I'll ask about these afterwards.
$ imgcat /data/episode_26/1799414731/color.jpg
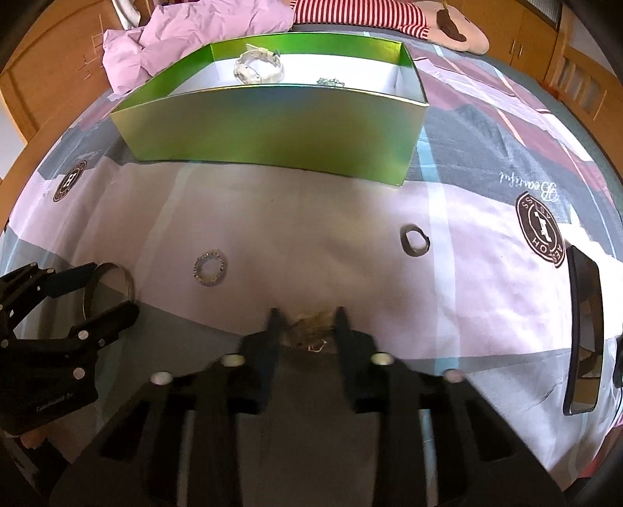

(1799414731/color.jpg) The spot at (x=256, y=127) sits 14.9 centimeters from the camera.
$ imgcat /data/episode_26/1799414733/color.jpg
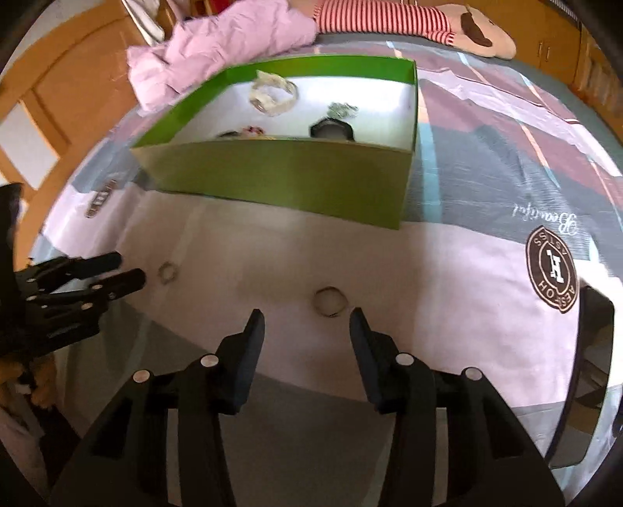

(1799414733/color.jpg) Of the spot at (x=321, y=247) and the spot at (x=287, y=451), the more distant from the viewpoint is the spot at (x=321, y=247).
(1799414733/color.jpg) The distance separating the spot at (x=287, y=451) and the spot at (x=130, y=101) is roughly 86.0 centimeters.
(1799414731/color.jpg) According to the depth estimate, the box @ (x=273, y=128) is 14.8 centimeters from the camera.
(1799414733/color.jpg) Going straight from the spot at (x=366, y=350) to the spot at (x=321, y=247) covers 10.0 centimeters.
